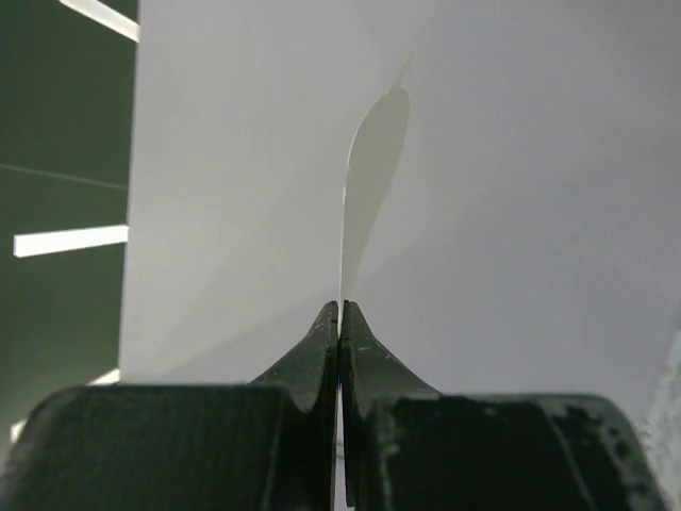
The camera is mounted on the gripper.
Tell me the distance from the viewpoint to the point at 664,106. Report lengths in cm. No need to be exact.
Roughly 57 centimeters from the viewpoint.
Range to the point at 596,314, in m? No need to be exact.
That's 0.64 meters.
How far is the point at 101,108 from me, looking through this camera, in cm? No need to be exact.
That's 147 centimeters.
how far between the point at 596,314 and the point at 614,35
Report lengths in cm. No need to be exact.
The distance is about 40 centimeters.
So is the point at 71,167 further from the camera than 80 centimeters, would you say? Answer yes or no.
Yes
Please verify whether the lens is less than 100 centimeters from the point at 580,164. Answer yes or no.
Yes
